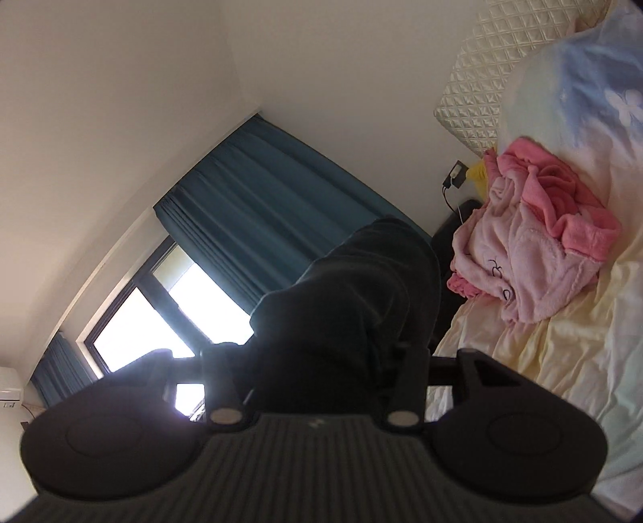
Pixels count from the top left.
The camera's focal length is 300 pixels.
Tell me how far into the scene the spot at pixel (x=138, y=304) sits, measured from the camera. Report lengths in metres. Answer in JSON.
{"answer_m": 2.03}
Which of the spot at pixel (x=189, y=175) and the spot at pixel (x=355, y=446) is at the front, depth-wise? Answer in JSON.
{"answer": "spot at pixel (x=355, y=446)"}
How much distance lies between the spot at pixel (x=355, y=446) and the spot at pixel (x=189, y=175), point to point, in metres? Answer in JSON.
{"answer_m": 2.34}
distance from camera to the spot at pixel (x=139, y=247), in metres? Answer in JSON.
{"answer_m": 2.02}
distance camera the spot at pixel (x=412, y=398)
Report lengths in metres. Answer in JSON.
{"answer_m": 0.06}
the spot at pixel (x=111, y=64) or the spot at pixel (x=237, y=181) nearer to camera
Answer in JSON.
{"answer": "spot at pixel (x=111, y=64)"}
